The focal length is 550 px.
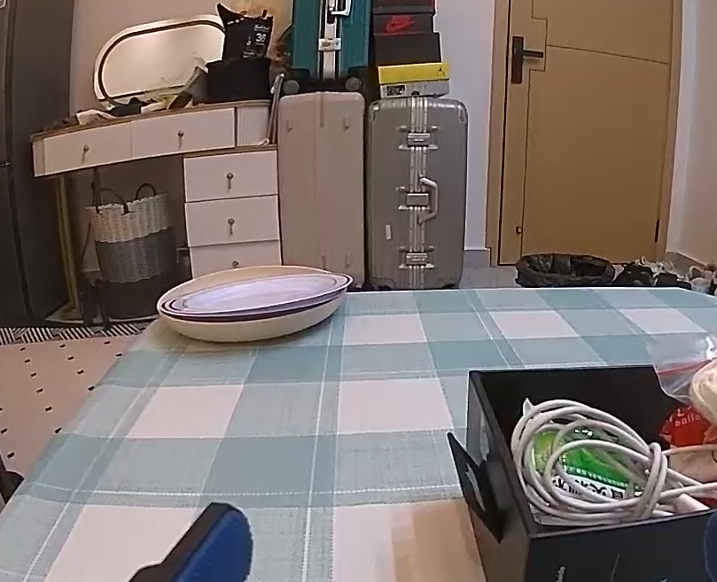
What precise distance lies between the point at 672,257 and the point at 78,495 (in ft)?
8.763

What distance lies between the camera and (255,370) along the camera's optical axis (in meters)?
0.440

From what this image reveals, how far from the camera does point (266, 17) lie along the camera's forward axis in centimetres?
175.5

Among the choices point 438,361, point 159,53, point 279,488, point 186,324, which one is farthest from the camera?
point 159,53

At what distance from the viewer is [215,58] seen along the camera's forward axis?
199.5 centimetres

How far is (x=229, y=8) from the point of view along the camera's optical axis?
5.872 feet

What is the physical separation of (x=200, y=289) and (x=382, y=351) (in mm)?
236

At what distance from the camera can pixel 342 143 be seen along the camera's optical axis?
181.8cm

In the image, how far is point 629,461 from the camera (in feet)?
0.593

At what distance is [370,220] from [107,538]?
5.597 feet

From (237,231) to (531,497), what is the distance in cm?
182.5

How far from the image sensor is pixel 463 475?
0.655 ft

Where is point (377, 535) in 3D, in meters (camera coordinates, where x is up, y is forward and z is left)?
(-0.118, 0.247, -0.005)

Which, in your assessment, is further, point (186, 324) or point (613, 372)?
point (186, 324)

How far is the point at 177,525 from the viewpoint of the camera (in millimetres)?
257

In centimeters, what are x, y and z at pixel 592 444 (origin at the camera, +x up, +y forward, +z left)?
(-5.7, 18.4, -8.6)

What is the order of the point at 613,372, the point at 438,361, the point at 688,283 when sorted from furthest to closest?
the point at 688,283 > the point at 438,361 > the point at 613,372

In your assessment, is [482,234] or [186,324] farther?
[482,234]

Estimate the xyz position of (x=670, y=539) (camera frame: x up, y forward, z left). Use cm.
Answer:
(-7.9, 13.9, -9.7)

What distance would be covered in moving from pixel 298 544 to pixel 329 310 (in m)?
0.294

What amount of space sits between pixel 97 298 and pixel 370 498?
6.798 ft

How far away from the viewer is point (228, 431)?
0.349 m

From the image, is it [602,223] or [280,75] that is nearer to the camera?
[280,75]
